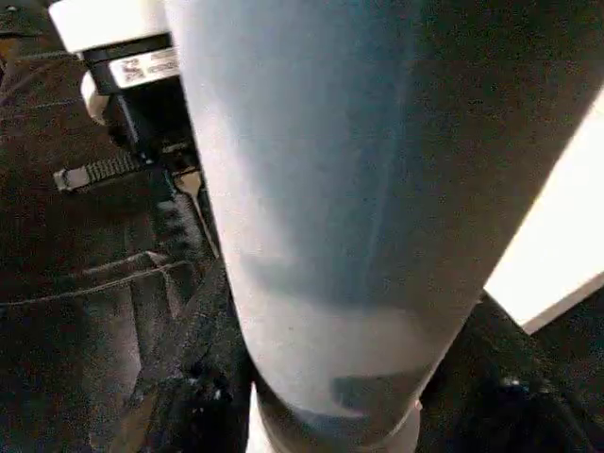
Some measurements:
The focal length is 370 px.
Depth comparison between the leg @ (321,189) and the point at (452,376): which is farther?
=> point at (452,376)
distance camera the point at (576,290)
(Unit: centimetres) Just the number.
=> 15.7
I need the actual distance from the point at (132,302) to the leg @ (321,189), not the on-screen one. (Unit: centimetres) Just the number.
=> 17.6
I want to know how far the point at (132,302) is from the camera. (Unit: centimetres) Just the number.
=> 19.1
The point at (212,392) from the point at (576,290), distance? (Unit: centimetres) Just the number.
=> 16.0
